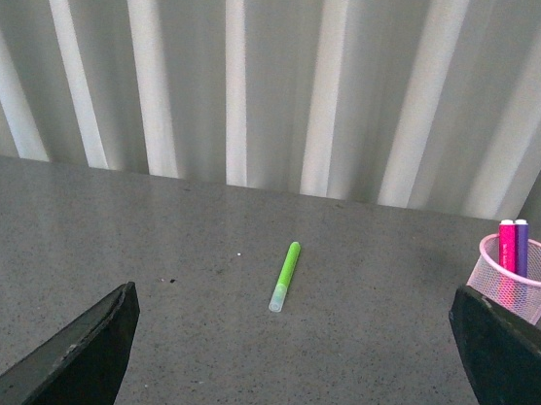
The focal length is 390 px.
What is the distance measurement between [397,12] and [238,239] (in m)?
0.401

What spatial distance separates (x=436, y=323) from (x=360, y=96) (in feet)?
1.173

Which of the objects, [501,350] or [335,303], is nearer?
[501,350]

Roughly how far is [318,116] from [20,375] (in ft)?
2.051

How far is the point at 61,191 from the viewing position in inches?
26.79

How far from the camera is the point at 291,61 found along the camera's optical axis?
0.632 meters

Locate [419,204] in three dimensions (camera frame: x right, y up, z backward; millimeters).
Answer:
(271, -4, -715)

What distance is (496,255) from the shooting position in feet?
1.529

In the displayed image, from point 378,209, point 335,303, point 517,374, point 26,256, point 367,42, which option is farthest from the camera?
point 378,209

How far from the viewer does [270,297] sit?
47.9 cm

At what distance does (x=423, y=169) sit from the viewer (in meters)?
0.671

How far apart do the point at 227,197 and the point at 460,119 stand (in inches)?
16.14

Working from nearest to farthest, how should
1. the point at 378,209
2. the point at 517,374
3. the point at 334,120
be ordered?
1. the point at 517,374
2. the point at 334,120
3. the point at 378,209

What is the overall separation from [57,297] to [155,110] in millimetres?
358

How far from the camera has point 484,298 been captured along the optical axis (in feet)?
0.303

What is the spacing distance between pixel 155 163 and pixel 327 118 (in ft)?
1.099

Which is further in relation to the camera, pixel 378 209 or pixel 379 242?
pixel 378 209

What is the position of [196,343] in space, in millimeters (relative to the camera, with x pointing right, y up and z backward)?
(-80, -152, -410)

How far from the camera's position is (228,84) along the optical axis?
2.093ft

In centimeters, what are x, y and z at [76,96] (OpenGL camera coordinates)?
(-34.5, 18.8, -68.2)

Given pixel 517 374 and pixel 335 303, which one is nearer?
pixel 517 374

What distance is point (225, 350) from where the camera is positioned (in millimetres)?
404

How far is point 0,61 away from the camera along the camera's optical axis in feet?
2.196
